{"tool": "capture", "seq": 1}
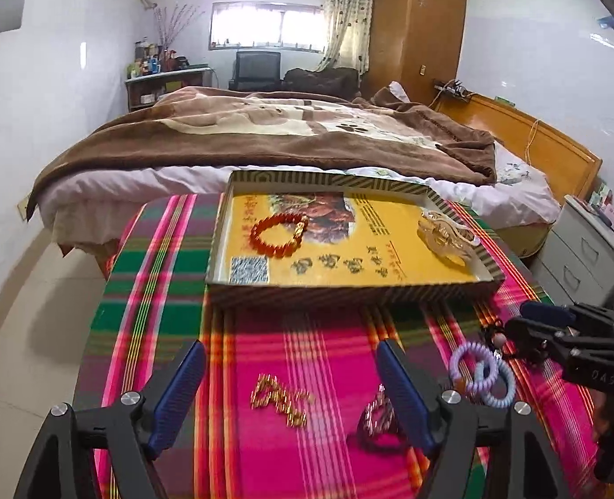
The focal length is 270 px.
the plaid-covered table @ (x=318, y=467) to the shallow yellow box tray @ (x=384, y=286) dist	6.0 in.
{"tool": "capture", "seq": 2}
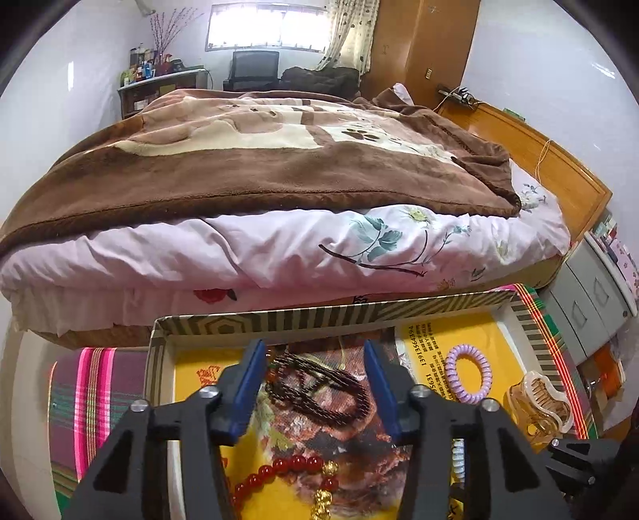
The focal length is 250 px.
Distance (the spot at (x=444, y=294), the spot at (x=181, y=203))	19.3 in.
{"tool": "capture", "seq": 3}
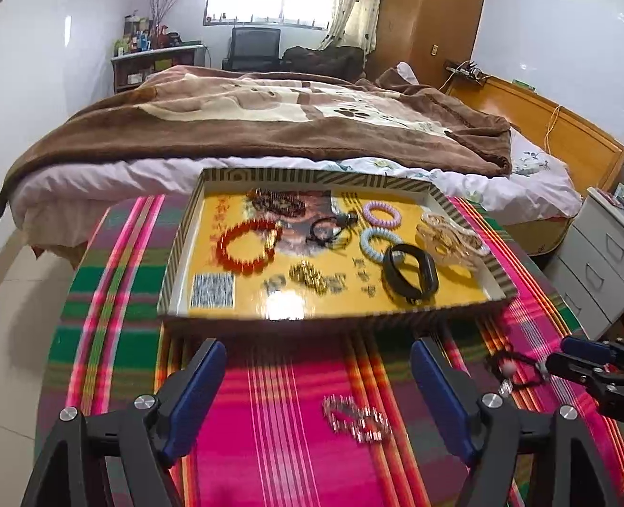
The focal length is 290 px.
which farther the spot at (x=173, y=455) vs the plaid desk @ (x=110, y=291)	The plaid desk @ (x=110, y=291).
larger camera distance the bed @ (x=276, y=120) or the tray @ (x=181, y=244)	The bed.
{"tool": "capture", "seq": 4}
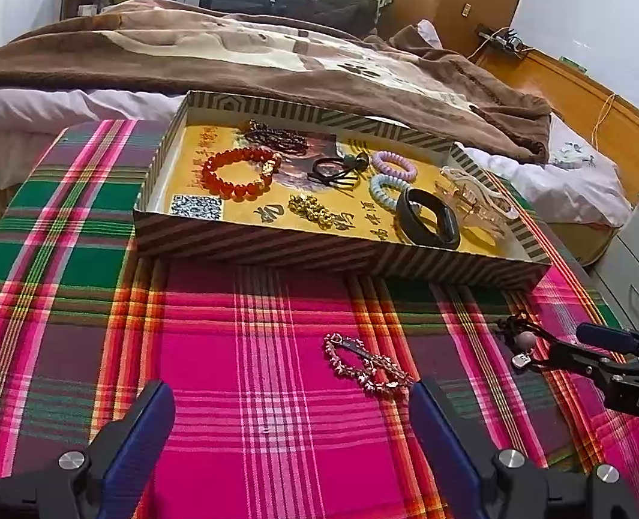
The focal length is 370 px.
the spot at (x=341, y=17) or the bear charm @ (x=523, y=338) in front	The bear charm @ (x=523, y=338).
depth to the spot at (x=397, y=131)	16.5 in.
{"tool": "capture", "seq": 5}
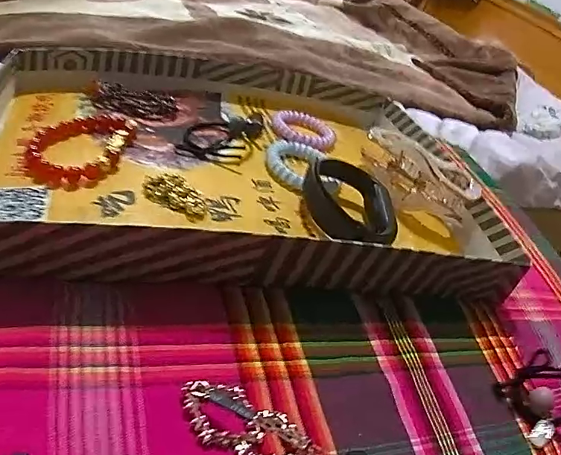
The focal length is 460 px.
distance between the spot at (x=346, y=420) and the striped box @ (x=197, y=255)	3.5 in.
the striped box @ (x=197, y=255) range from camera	7.2 in.
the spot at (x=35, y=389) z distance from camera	5.3 in.
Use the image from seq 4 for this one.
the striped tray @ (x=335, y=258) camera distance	9.0 in.
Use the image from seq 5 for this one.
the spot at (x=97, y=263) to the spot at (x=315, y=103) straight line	11.1 in.
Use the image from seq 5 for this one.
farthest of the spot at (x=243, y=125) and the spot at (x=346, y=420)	The spot at (x=243, y=125).
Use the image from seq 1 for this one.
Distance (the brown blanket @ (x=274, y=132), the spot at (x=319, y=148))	7.3 in.
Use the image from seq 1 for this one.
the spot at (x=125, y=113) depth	68.5 in.
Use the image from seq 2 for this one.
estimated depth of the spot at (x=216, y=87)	60.4 in.
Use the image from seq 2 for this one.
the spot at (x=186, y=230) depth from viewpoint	11.7 in.
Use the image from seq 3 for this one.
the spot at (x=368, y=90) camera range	65.5 in.
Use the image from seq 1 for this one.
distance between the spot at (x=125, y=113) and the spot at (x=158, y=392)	100.7 in.
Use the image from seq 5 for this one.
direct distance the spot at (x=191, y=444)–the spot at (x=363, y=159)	9.6 in.
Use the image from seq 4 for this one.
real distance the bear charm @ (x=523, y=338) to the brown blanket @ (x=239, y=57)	33.5 in.
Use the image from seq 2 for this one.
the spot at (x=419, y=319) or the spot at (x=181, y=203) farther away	The spot at (x=181, y=203).
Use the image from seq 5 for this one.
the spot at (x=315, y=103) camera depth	15.9 in.
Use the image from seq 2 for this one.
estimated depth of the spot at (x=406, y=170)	23.5 in.
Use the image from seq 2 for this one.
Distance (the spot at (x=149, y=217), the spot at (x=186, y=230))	2.7 in.
